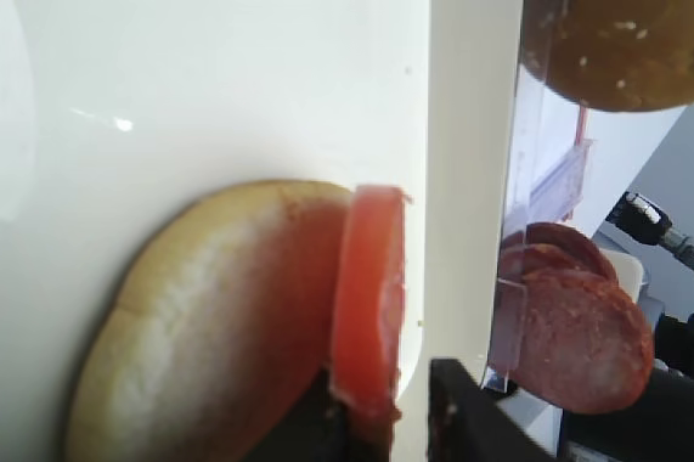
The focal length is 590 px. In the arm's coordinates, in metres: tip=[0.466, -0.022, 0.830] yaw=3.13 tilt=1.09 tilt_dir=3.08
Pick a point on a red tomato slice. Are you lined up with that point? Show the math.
Red tomato slice: pixel (368, 294)
Spot straight below the gripper: (300, 370)
Error right in the image ≈ -0.013 m (as if seen from straight overhead; perspective puts the point's pixel right of the landing spot)
Error up in the image ≈ 0.031 m
Image right, in the arm's axes = (cos(yaw), sin(yaw)) = (cos(3.13), sin(3.13)) = (-1.000, 0.012)
Image up, in the arm's axes = (-sin(yaw), cos(yaw)) = (-0.012, -1.000)
Move = error right * image right + error up * image up = -0.013 * (-1.000, 0.012) + 0.031 * (-0.012, -1.000) = (0.013, -0.031) m
New position = tip + move = (0.466, -0.022) + (0.013, -0.031) = (0.479, -0.053) m
Length of the move = sqrt(0.013^2 + (-0.031)^2) = 0.034 m
Lined up (within 0.02 m)? 0.034 >= 0.02, so no
